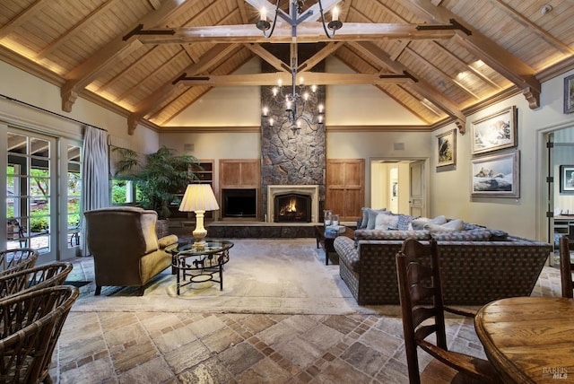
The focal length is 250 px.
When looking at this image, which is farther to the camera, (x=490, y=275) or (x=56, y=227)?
(x=56, y=227)

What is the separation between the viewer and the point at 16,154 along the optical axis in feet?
11.5

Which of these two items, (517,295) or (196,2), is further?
(196,2)

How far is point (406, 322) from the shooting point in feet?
3.42

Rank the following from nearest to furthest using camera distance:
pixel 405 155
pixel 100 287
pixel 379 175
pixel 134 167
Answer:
pixel 100 287 < pixel 134 167 < pixel 405 155 < pixel 379 175

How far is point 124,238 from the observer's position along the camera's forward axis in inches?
103

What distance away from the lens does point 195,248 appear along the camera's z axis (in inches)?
118

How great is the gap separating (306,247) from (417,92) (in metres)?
4.47

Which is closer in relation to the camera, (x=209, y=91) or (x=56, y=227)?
(x=56, y=227)

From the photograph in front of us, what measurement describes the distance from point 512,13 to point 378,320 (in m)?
4.37

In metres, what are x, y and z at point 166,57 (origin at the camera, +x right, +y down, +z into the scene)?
(-2.51, -2.79, 5.12)

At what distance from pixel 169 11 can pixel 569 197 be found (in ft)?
27.7

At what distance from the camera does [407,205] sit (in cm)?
820

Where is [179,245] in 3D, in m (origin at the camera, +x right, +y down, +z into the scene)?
(-1.43, 0.71, 3.28)

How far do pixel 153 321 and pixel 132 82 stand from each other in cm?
492

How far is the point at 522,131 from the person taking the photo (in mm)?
4188

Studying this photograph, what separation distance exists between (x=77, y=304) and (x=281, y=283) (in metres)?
2.16

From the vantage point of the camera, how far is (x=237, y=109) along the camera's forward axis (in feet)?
23.2

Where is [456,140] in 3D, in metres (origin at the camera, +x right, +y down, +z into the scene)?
(4.06, -1.23, 5.88)

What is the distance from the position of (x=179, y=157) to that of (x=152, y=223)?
3.64 metres

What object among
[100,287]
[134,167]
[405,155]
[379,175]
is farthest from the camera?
[379,175]

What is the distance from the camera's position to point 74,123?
14.3ft

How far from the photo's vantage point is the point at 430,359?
5.66 feet
